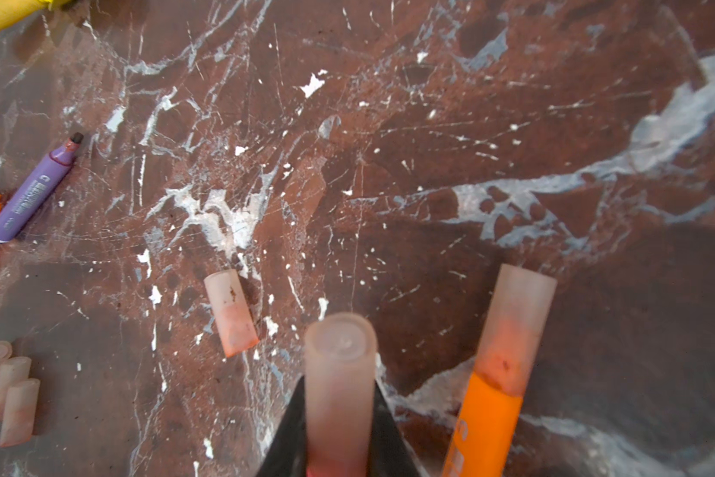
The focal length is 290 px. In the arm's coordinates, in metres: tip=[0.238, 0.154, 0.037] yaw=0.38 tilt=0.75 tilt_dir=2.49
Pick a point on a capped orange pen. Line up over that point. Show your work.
Capped orange pen: pixel (494, 388)
Where the gripper would land: (359, 364)
Error right in the picture ≈ 0.049 m
Error up in the picture ≈ 0.002 m
Picture right, in the arm's axes = (cos(yaw), sin(yaw)) = (cos(0.38), sin(0.38)) = (0.929, 0.371)
Picture up, in the arm's axes = (-sin(yaw), cos(yaw)) = (-0.371, 0.929)
Move = error right × picture right + error up × picture up = 0.049 × (0.929, 0.371) + 0.002 × (-0.371, 0.929) = (0.045, 0.020) m
Goal = tip + move = (0.238, 0.154) + (0.045, 0.020) = (0.283, 0.174) m
Length of the move = √(0.045² + 0.020²) = 0.049 m
Lined up before moving (within 0.02 m)? 0.049 ≥ 0.02, so no
